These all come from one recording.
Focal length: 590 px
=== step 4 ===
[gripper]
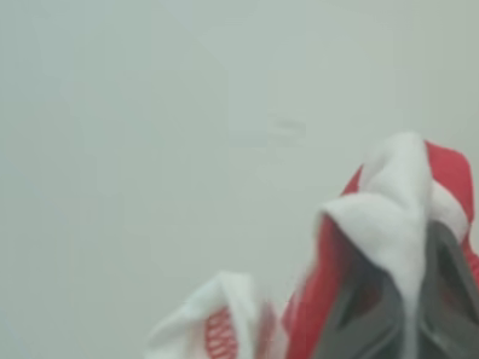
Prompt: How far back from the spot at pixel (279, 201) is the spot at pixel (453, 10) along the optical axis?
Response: I'd say 11.0 cm.

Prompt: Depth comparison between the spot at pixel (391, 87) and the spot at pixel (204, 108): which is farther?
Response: The spot at pixel (391, 87) is deeper.

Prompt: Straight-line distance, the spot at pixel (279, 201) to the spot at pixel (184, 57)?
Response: Around 12.0 cm, point to point.

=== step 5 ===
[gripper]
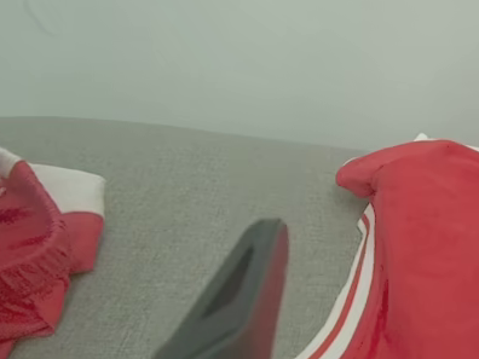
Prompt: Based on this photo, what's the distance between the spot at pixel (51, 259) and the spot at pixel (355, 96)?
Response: Straight line: 40.5 cm.

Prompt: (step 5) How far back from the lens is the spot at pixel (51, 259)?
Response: About 26.0 cm from the camera.

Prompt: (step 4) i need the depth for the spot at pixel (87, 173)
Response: I'd estimate 38.5 cm.

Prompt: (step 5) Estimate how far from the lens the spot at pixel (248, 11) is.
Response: The depth is 58.0 cm.

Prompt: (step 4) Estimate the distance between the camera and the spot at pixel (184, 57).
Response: 42.3 cm.

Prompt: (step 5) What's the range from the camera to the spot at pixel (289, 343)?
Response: About 24.9 cm from the camera.

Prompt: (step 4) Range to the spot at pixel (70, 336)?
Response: 36.7 cm.

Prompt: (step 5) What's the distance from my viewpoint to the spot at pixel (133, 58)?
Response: Looks like 62.3 cm.

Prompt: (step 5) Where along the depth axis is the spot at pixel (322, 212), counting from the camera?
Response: 34.3 cm or so.

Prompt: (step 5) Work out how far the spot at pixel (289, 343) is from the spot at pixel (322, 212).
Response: approx 11.0 cm

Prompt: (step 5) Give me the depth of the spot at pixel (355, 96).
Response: About 59.5 cm.

